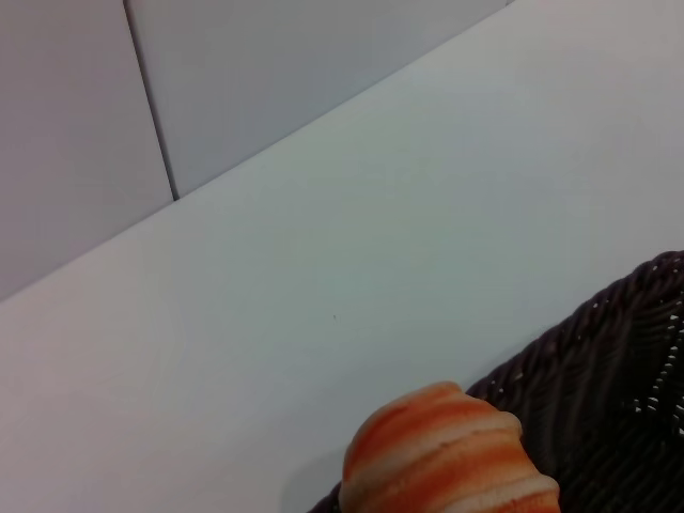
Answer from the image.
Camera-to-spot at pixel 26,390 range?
38.7 centimeters.

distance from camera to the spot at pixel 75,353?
40.4 centimeters.

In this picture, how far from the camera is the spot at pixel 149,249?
45.9 centimeters.

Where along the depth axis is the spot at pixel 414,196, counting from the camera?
48.8 centimeters.

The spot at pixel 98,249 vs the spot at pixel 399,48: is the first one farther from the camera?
No.

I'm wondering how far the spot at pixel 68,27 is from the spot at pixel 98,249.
16.6 centimeters.

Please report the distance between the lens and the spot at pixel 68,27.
33.9 centimeters.

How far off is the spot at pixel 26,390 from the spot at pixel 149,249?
12.2 centimeters.

